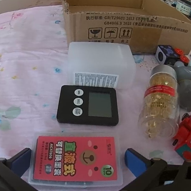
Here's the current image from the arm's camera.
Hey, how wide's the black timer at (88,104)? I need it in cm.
6.8
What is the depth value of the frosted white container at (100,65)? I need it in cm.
17.1
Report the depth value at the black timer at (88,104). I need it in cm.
17.6
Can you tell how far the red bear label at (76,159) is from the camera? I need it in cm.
13.7
